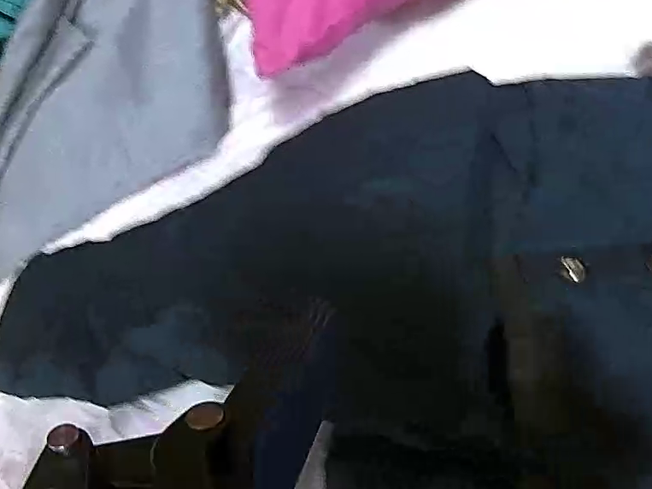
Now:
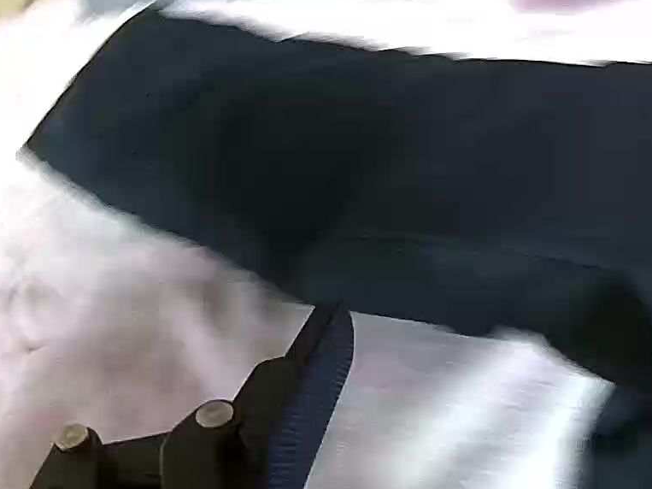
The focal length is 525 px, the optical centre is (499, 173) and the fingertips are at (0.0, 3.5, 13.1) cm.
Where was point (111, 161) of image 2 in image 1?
[35, 371]
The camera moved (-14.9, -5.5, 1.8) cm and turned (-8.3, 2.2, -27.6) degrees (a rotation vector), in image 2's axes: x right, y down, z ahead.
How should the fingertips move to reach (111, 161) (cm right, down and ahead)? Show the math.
In image 1: (35, 371)
Lens distortion: too large to triangulate
Depth ≈ 17.6 cm
Right of the camera ≈ -16.3 cm
Down from the camera ≈ -0.5 cm
Offset = (right, down, depth) − fingertips = (-16.3, -0.5, 17.6) − (0.0, 3.5, 13.1) = (-16.3, -4.0, 4.5) cm
Is that point where the fingertips would close? no
